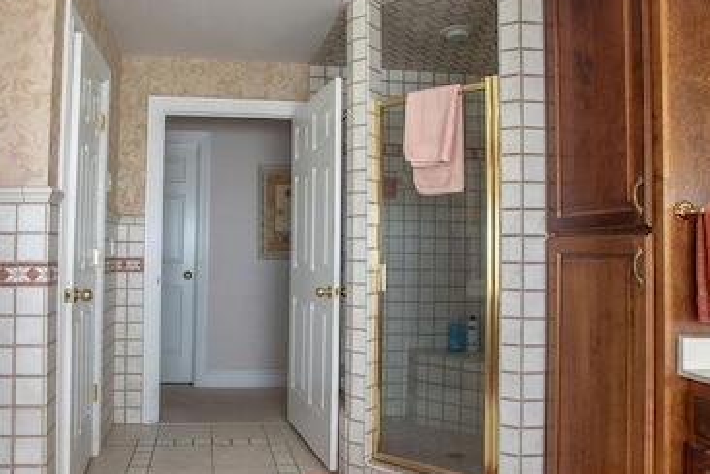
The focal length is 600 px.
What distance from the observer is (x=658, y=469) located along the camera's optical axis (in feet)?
6.13

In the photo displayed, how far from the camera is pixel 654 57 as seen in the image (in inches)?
74.1

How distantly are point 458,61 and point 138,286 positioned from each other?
239cm

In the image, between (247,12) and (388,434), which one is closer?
(247,12)

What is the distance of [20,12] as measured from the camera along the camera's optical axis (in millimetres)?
1937

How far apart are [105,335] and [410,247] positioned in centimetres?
198

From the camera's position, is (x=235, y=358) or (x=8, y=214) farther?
(x=235, y=358)

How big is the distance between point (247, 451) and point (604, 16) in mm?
2516

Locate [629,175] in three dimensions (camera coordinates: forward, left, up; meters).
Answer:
(1.97, -0.81, 0.19)

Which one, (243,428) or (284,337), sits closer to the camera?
(243,428)

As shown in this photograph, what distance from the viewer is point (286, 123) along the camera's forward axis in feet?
15.6

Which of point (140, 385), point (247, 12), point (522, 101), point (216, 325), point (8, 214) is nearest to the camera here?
point (8, 214)

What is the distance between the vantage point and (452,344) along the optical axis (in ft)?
13.1

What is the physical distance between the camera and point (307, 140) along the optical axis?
334cm

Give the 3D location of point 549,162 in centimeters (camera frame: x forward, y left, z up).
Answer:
(240, -71, 28)

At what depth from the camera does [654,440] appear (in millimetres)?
1879

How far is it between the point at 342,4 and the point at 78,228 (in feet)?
5.36

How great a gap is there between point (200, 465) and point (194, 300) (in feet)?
6.74

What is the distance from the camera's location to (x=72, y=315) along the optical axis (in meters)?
2.29

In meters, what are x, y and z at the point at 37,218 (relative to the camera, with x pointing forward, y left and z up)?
(1.93, 1.09, 0.06)

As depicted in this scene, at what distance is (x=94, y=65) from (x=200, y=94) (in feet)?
3.83

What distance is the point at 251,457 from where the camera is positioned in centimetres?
305

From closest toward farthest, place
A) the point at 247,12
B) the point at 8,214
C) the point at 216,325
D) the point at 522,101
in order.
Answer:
the point at 8,214
the point at 522,101
the point at 247,12
the point at 216,325
